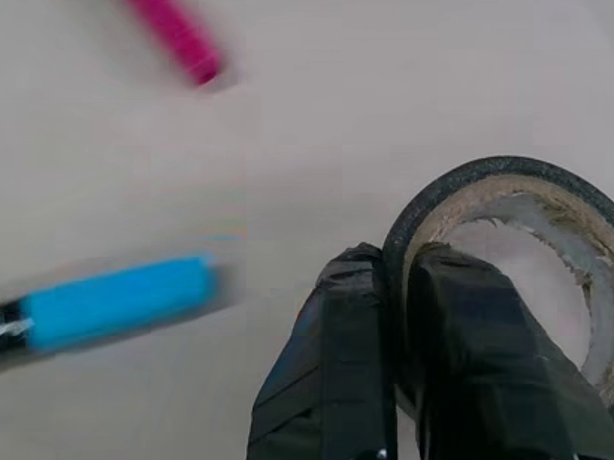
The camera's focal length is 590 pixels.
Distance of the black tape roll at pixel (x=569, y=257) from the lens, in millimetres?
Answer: Approx. 110 millimetres
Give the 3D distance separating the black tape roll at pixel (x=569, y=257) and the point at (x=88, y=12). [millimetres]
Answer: Approx. 121 millimetres
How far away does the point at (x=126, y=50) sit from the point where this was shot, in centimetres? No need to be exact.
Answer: Approx. 14 centimetres
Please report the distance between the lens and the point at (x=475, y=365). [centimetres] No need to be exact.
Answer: Approx. 6 centimetres
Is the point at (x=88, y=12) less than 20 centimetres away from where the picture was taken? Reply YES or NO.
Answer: YES
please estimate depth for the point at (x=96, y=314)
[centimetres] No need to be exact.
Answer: Approx. 12 centimetres
